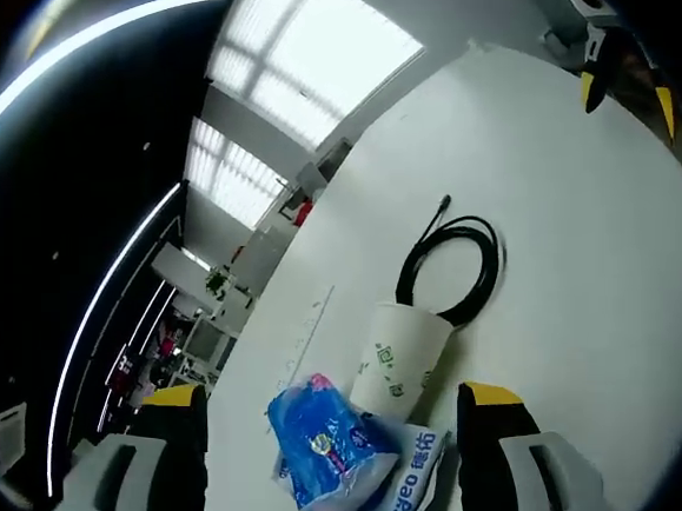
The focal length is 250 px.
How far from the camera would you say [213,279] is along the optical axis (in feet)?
10.993

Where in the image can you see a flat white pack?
[411,490]

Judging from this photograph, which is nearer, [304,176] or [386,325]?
[386,325]

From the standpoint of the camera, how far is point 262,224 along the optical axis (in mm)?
4355

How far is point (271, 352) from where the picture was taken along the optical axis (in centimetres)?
51.9

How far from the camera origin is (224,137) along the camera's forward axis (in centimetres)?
303.2

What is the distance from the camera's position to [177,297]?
504.8 cm

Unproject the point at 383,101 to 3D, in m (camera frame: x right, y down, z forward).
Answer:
(0.385, -1.398, 1.934)

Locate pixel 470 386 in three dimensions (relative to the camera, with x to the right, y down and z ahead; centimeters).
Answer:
(5.7, 5.6, 8.8)

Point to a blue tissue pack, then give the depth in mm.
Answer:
(319, 444), 159 mm

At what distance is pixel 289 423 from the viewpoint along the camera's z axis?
0.185 metres

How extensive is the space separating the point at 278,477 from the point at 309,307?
339 mm

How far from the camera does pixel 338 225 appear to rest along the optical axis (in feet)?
2.284

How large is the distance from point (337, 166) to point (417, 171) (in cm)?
190.7

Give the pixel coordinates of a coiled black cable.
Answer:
(455, 267)

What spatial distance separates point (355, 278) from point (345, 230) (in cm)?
22.0

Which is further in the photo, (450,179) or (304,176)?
(304,176)

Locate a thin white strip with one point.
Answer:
(311,326)

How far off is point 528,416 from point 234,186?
14.570ft

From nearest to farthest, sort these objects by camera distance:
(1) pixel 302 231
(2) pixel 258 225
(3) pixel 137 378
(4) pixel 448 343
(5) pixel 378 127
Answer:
(4) pixel 448 343, (1) pixel 302 231, (5) pixel 378 127, (3) pixel 137 378, (2) pixel 258 225

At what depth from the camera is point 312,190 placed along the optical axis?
7.866ft

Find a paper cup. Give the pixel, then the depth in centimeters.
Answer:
(397, 362), 16.4 centimeters
